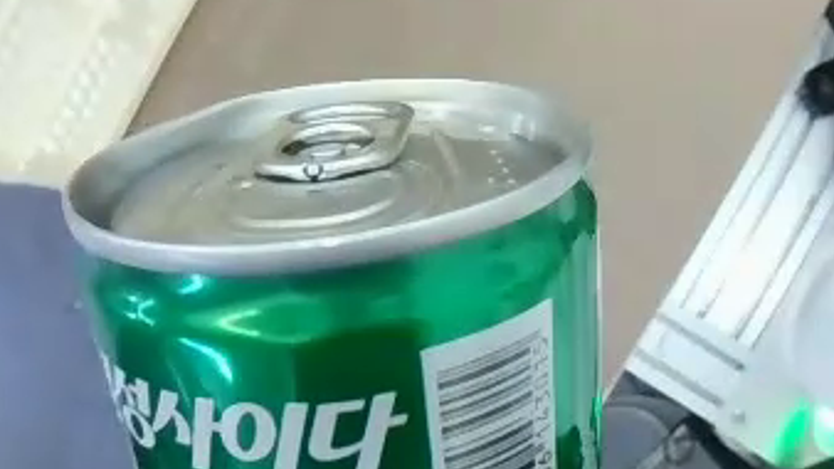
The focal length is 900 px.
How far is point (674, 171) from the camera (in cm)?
48.0
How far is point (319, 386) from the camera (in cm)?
8.3
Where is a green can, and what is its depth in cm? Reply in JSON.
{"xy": [344, 275], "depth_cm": 8.0}
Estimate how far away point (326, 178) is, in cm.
9.5
